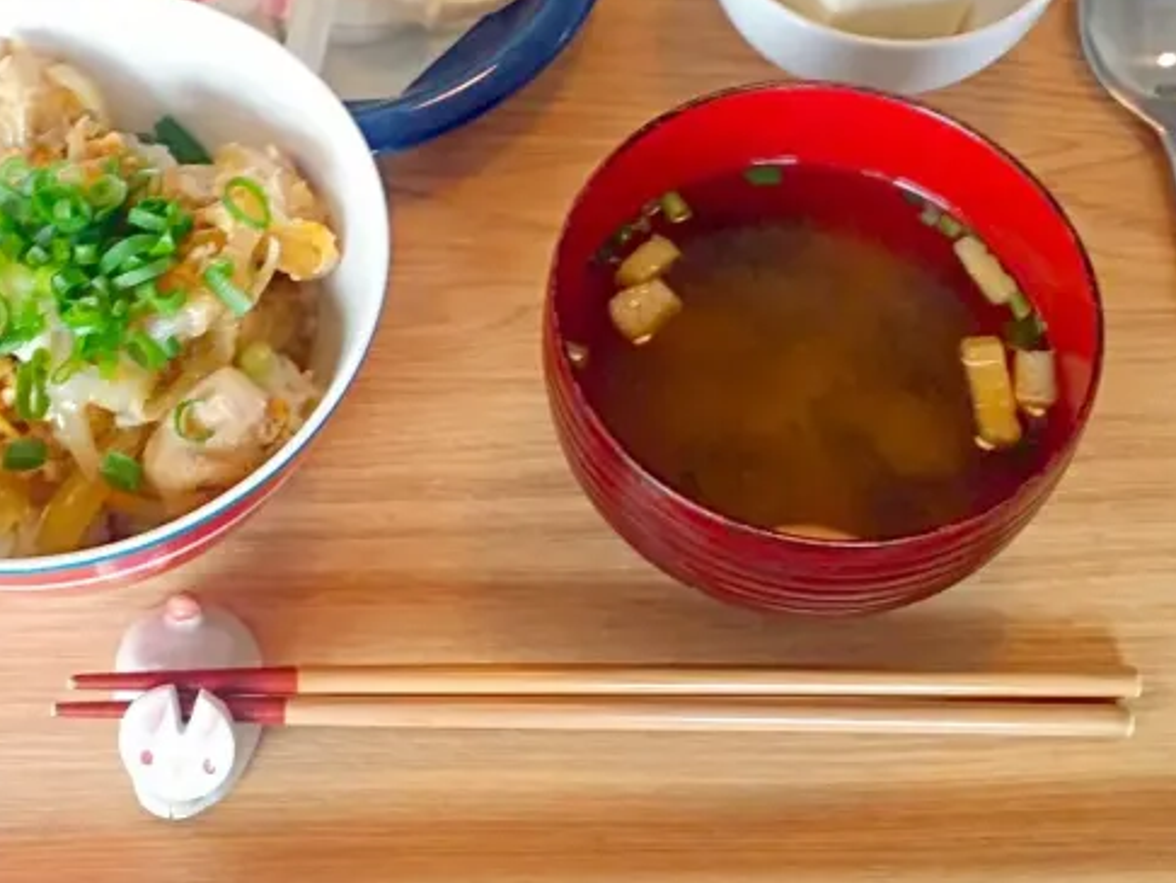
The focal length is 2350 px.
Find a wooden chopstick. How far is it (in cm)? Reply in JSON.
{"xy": [671, 717], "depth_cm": 45.9}
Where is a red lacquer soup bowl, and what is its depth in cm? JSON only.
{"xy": [850, 151], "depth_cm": 49.3}
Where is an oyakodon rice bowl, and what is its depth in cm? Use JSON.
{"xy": [32, 286], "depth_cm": 46.2}
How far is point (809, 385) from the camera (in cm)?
47.9
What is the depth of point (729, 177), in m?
0.498
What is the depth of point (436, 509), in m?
0.494
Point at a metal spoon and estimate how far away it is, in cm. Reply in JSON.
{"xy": [1169, 88], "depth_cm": 53.9}
